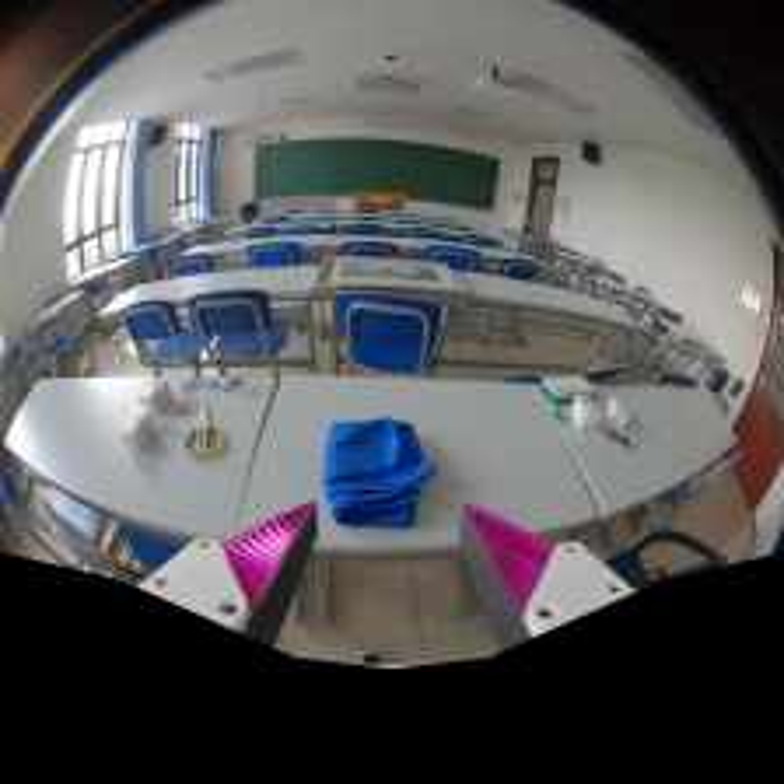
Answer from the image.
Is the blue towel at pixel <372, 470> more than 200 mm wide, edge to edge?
No.
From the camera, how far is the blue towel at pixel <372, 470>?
Close to 45.0 cm.
